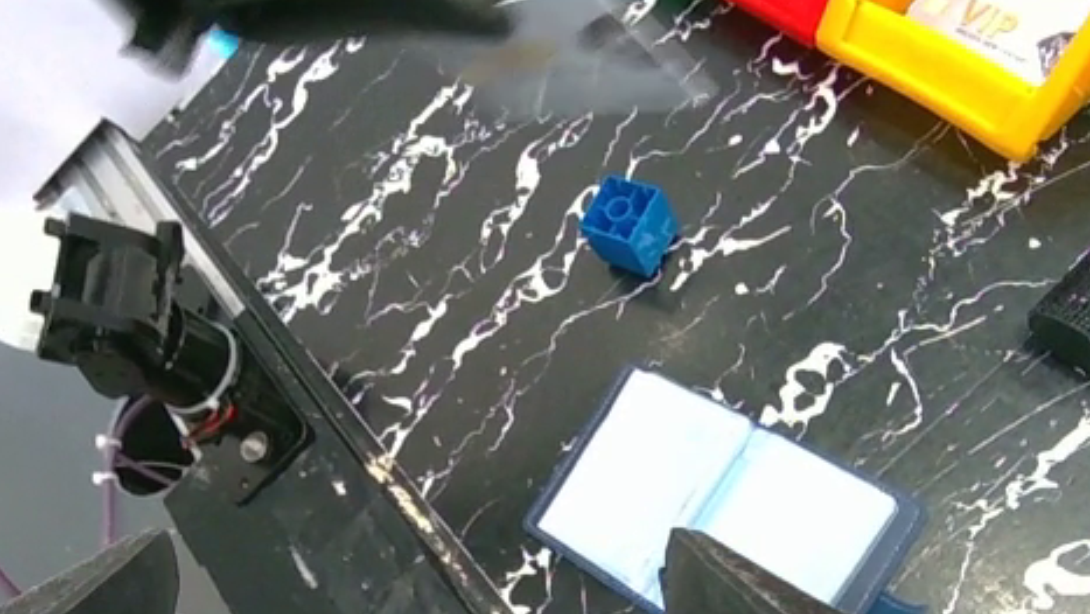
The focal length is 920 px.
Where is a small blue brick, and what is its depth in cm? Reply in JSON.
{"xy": [629, 225], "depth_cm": 46.4}
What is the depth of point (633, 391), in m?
0.464
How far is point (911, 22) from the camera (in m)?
0.414
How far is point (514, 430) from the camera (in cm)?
50.0
